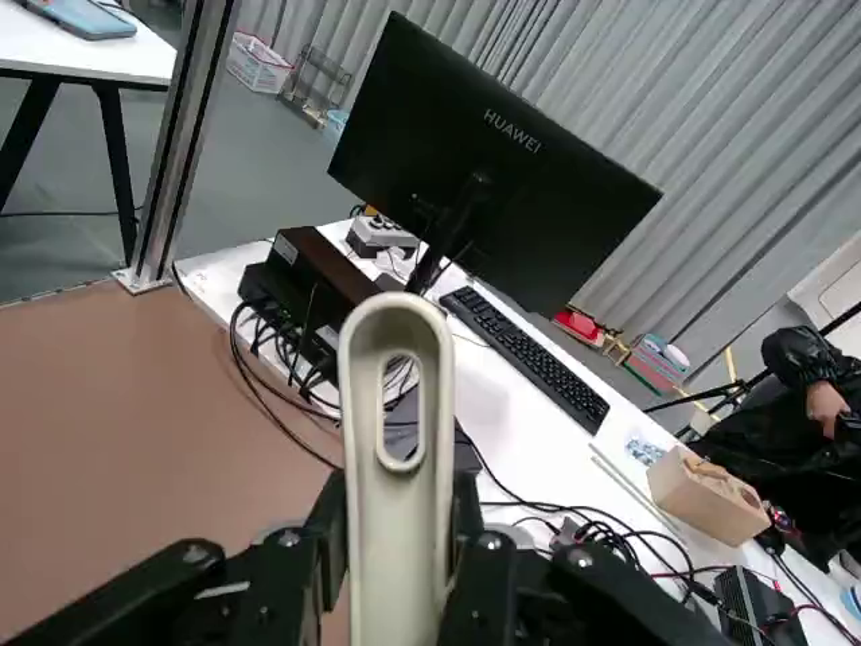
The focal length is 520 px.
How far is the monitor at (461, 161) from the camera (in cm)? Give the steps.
Real size ~ 52.4 cm
Opposite edges: (359, 92), (606, 260)
Size in pixels = sqrt((606 - 359)**2 + (260 - 92)**2) = 299 px
Depth = focal length * real size / size in pixels = 520 * 52.4 / 299 = 91.1 cm
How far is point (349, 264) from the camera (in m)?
0.869
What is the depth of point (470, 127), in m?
0.872
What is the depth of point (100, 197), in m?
2.122
